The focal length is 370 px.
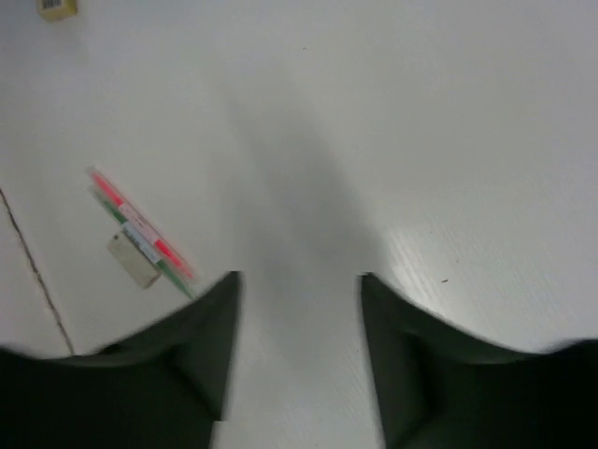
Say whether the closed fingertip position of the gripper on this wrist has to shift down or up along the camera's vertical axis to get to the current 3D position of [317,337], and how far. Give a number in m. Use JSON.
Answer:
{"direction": "down", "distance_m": 0.068}

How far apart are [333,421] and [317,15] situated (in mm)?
347

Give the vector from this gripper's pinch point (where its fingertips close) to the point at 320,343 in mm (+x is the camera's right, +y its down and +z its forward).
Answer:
(15, 74, 156)

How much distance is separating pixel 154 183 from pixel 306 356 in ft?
0.67

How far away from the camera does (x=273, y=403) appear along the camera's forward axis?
12.11 inches

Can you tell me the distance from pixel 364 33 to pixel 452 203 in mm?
164

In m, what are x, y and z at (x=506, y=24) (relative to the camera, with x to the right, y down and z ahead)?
(0.165, -0.167, 0.298)

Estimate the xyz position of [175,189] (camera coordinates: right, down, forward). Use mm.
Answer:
(-118, -36, 332)

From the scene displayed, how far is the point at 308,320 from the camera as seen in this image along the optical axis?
307mm

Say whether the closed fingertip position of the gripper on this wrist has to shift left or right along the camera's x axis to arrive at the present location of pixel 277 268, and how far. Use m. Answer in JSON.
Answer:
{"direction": "left", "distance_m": 0.022}

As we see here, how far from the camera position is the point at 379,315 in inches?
4.42

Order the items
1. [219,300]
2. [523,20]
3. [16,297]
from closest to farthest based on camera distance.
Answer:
[219,300]
[523,20]
[16,297]

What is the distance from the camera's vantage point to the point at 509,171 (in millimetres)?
291

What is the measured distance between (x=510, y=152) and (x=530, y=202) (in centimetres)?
4.2

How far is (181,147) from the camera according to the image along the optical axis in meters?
0.33

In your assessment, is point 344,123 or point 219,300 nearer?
point 219,300

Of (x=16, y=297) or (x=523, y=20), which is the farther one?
(x=16, y=297)

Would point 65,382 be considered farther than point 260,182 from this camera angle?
No

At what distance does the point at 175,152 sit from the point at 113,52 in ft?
0.40

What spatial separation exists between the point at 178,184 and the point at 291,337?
0.551ft

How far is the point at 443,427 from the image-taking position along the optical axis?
0.07 metres

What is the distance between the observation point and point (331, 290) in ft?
1.00

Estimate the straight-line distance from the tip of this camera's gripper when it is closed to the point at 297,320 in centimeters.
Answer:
16.9

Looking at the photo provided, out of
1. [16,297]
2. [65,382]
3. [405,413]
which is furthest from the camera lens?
[16,297]

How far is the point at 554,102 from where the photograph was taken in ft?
0.95

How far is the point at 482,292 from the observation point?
28.9 centimetres

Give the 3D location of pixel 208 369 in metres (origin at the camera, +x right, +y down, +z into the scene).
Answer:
(-0.027, 0.038, 0.100)
